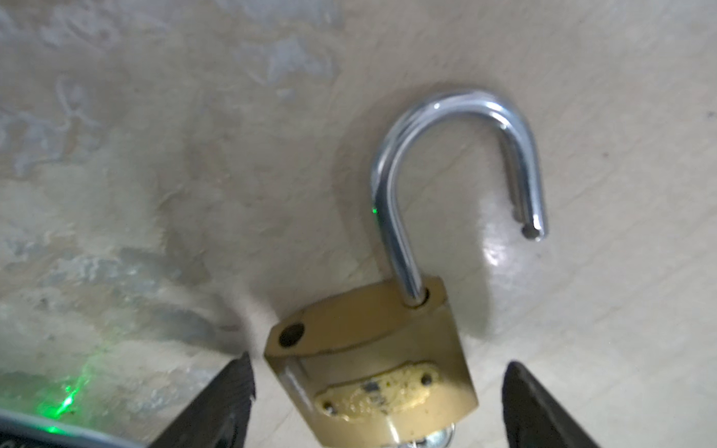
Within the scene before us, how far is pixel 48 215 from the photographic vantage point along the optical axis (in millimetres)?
85

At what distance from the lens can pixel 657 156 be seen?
0.077 metres

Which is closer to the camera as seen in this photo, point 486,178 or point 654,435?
point 486,178

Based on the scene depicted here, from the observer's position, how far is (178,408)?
120 millimetres

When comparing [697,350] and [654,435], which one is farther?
[654,435]

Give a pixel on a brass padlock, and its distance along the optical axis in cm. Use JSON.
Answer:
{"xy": [372, 369], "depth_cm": 8.7}

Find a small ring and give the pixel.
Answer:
(429, 443)

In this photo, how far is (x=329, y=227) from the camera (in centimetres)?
8.7

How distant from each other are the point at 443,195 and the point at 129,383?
10.8 centimetres

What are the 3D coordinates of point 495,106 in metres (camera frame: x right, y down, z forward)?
(0.029, -0.023, 0.068)

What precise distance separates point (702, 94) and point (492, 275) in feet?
0.201

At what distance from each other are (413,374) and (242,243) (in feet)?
0.172

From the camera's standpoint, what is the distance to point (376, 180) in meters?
0.076

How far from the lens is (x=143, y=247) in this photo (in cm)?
9.0

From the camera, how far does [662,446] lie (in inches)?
5.30

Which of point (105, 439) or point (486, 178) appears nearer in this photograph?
point (486, 178)

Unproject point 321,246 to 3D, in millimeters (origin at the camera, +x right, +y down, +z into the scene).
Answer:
(-9, 5, 90)

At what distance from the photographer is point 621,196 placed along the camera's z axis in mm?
82

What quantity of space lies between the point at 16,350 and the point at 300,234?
0.090 m
